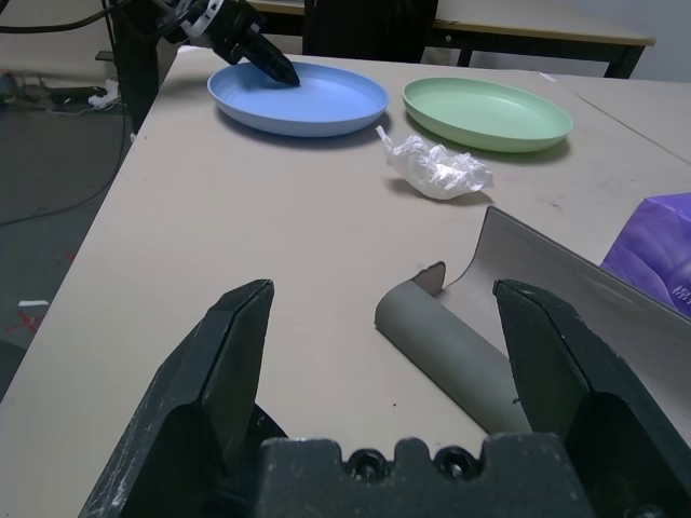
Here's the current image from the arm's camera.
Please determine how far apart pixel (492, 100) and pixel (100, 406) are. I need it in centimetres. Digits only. 54.6
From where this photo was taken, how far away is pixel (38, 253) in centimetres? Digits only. 151.8
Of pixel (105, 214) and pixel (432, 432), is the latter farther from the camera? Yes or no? no
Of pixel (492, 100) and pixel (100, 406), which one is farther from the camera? pixel (492, 100)
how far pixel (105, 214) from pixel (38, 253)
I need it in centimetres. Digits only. 155.0
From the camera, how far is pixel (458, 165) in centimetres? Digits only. 35.0
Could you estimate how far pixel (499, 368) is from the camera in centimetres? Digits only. 18.6
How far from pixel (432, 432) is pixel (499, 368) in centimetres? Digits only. 4.1
